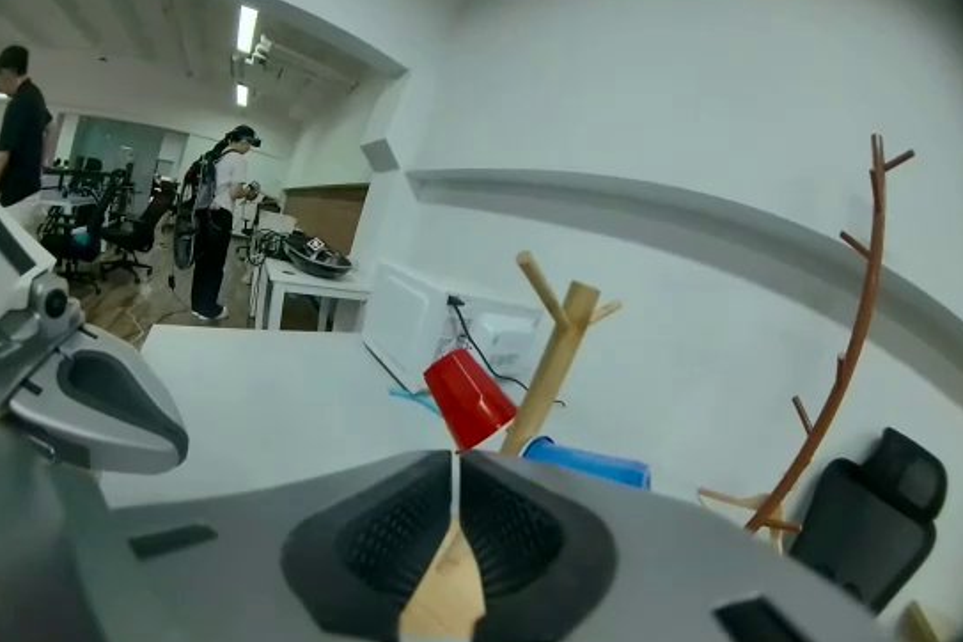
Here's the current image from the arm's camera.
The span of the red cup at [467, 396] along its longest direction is seventy-three millimetres.
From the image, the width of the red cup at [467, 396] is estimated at fifty-two millimetres.
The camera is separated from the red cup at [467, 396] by two hundred fourteen millimetres.
